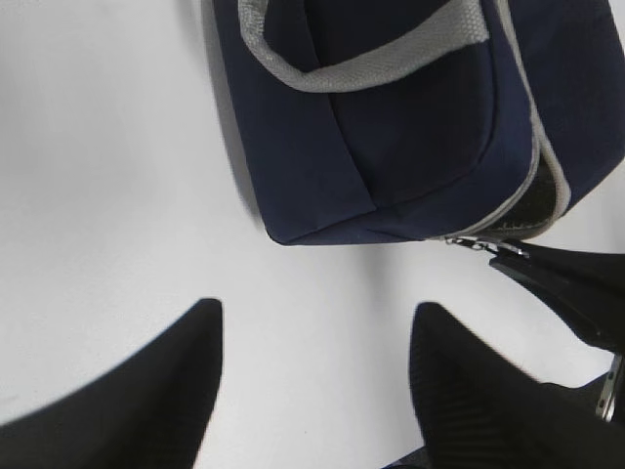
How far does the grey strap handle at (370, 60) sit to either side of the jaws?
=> right 2.2 cm
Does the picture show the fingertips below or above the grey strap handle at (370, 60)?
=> below
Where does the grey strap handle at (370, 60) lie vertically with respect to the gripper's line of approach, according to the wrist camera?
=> up 6.2 cm
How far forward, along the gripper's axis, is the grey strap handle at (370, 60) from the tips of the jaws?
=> about 11.7 cm
